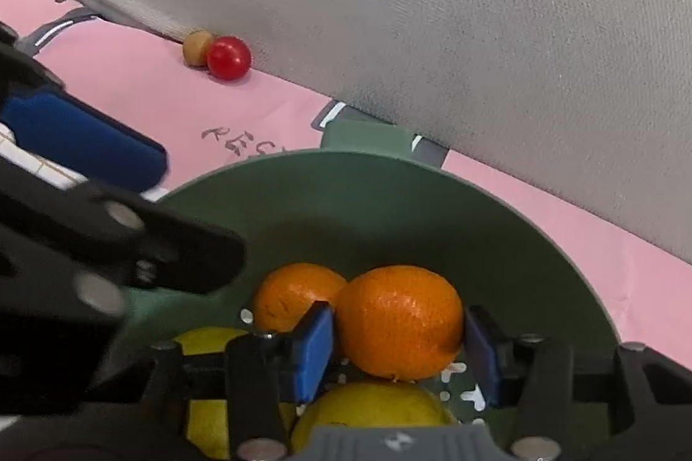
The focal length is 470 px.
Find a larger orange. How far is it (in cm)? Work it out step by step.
Position in the image: (398, 319)
Opposite edges: (398, 265), (398, 379)
Apparent size = 379 − 265 = 114 px
Actual size ≈ 3.4 cm
Distance = focal length × actual size / apparent size = 470 × 3.4 / 114 = 14.0 cm
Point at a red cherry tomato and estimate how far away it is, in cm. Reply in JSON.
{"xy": [228, 57], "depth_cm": 27.8}
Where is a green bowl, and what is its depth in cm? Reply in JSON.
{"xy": [353, 206], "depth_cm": 18.1}
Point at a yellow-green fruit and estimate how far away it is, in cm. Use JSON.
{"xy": [374, 403], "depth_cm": 13.2}
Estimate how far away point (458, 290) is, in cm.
19.6
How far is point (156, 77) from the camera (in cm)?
27.6
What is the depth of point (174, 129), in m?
0.25
